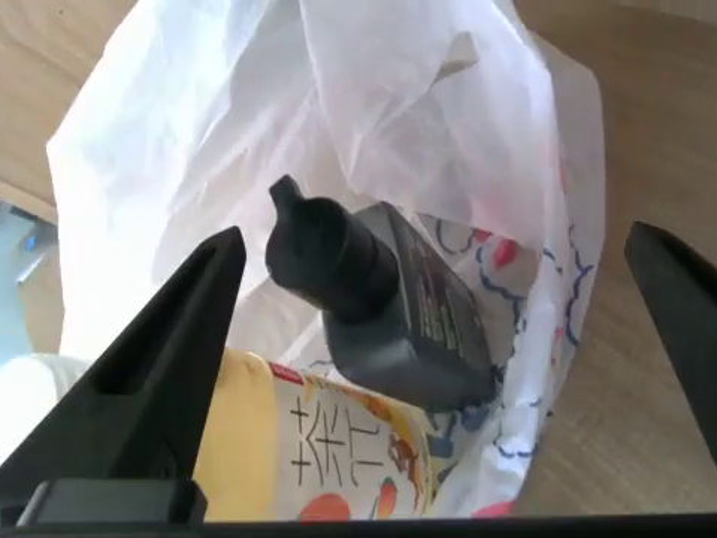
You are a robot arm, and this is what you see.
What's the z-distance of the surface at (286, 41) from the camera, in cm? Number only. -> 22.2
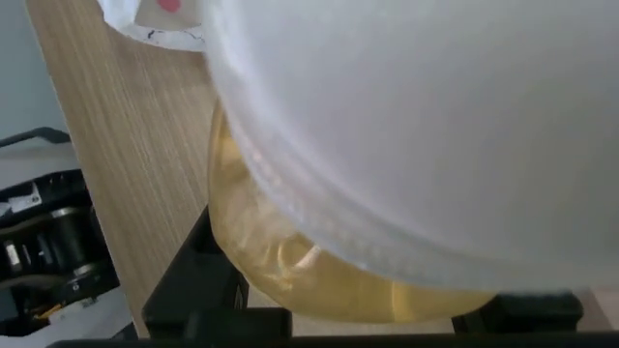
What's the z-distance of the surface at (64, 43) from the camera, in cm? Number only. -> 32.6
